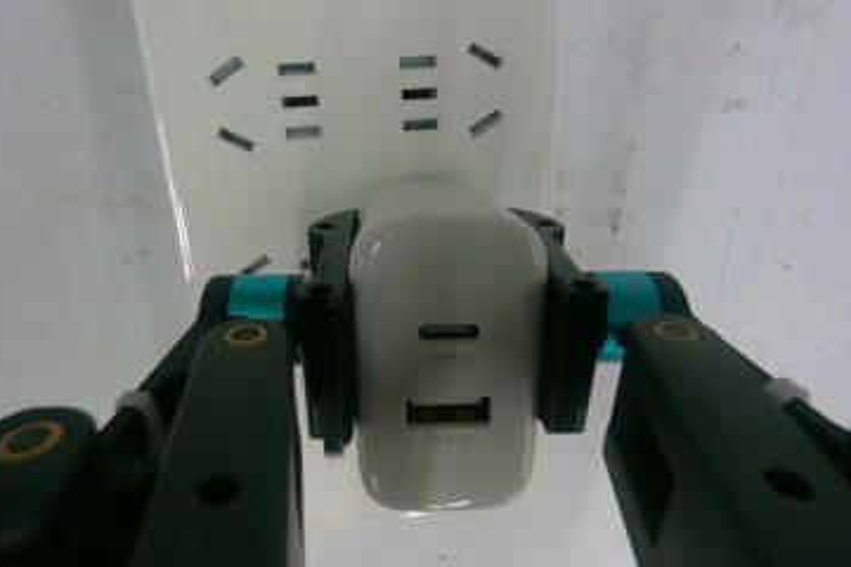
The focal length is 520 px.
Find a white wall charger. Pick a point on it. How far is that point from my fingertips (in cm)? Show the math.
Where the fingertips would meet: pixel (430, 313), depth ≈ 11.2 cm
White wall charger: pixel (447, 268), depth ≈ 8.0 cm
Ahead = object depth - fingertip depth = 8.0 - 11.2 = -3.2 cm
Right of the fingertips ≈ 0.0 cm
Down from the fingertips ≈ -0.9 cm
Total distance = sqrt(ahead^2 + right^2 + down^2) = sqrt((-3.2)^2 + 0.0^2 + (-0.9)^2) = 3.3 cm
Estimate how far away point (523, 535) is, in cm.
18.9
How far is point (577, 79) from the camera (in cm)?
14.0
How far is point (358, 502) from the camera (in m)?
0.136
